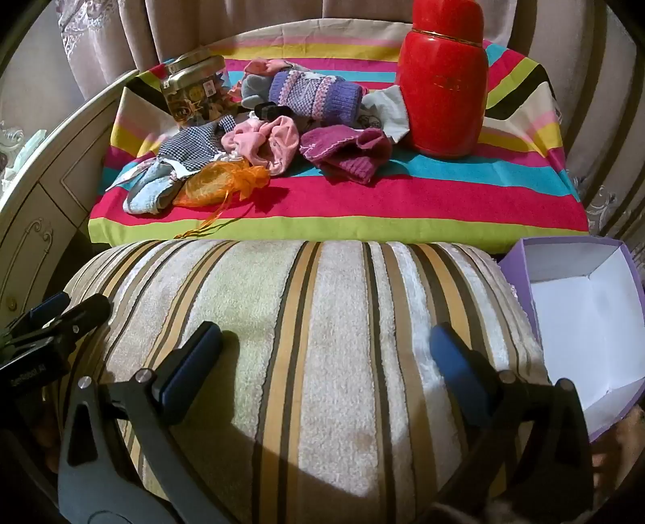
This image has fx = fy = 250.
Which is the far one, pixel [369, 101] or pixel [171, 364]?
Pixel [369, 101]

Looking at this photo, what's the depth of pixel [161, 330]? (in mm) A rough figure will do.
114 mm

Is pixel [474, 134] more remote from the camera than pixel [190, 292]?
Yep

